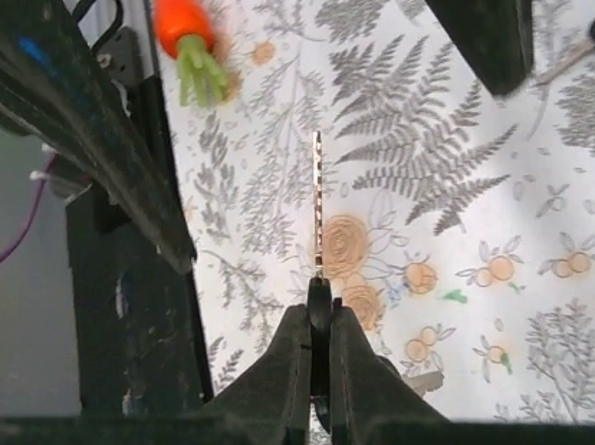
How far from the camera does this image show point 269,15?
43.7 centimetres

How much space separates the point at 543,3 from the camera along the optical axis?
0.31 m

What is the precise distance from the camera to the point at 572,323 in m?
0.25

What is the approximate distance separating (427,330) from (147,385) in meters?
0.21

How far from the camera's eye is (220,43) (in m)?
0.46

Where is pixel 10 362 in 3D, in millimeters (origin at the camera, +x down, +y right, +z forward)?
(125, -254, 508)

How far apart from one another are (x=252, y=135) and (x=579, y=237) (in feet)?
0.77

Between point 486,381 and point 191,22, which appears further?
point 191,22

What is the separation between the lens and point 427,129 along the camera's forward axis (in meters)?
0.33

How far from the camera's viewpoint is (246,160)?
40.5 cm

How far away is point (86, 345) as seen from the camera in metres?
0.45

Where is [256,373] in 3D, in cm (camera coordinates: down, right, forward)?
(2.6, -0.7, 9.6)

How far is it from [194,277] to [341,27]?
0.662ft

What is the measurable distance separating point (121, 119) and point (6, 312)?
1.661ft

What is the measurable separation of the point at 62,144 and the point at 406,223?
8.65 inches

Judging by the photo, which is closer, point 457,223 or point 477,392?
point 477,392

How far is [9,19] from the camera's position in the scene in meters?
0.09

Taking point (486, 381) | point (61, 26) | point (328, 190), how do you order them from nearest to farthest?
point (61, 26) < point (486, 381) < point (328, 190)

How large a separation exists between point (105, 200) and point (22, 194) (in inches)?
5.85

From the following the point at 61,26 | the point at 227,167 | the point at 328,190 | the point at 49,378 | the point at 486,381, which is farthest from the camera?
the point at 49,378

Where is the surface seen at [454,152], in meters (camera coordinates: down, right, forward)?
(-0.039, 0.088, 0.312)

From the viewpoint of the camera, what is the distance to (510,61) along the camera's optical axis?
13.8 cm
